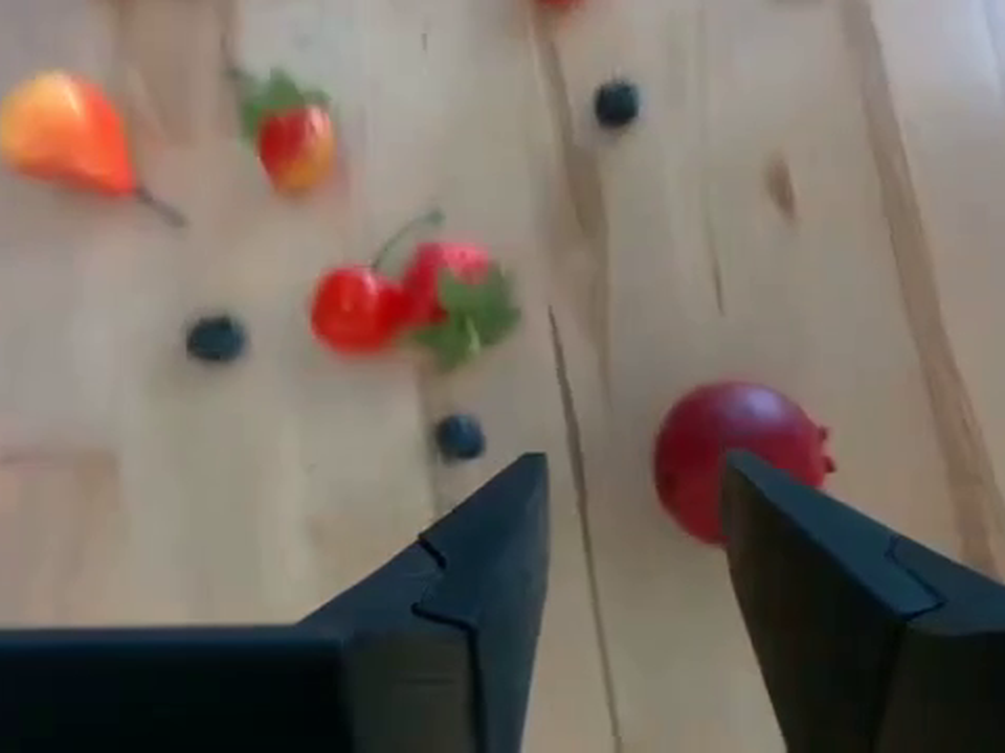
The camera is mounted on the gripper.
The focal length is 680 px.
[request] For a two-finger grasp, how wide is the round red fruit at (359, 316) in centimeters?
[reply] About 2.6 cm.
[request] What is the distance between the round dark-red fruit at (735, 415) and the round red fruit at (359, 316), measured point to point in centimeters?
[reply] About 10.9 cm.
